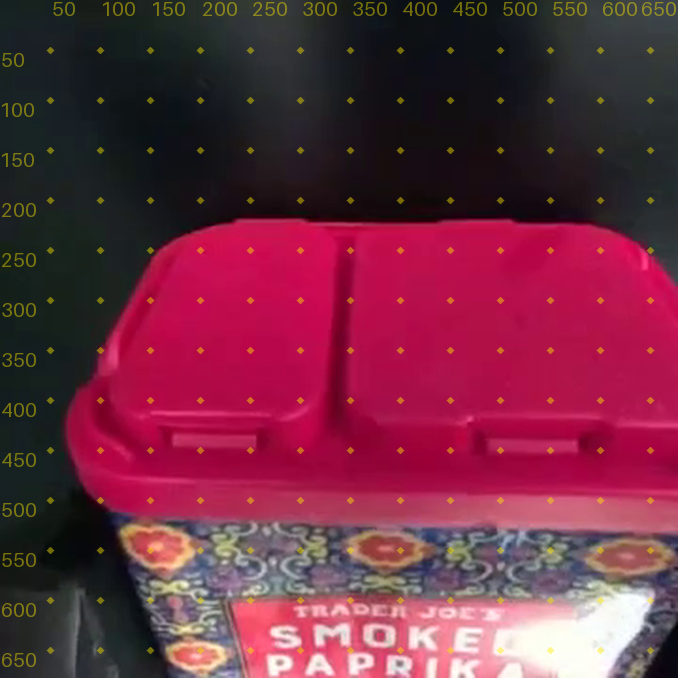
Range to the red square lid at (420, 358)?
6.2 centimetres
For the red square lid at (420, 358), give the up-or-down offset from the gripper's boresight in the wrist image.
3.3 centimetres up
